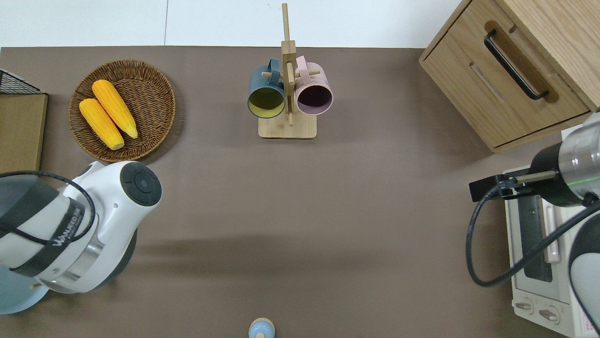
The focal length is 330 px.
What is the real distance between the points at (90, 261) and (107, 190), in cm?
9.0
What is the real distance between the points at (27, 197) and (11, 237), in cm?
4.3
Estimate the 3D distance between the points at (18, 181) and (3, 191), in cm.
1.9
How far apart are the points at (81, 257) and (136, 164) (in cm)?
13.5
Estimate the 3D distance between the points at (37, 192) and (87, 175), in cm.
9.7
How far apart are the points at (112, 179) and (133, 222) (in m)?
0.064
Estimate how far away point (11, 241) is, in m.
0.345
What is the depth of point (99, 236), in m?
0.408
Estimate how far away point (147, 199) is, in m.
0.448
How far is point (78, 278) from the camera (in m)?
0.398
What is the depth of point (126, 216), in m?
0.429
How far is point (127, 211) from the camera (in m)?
0.428
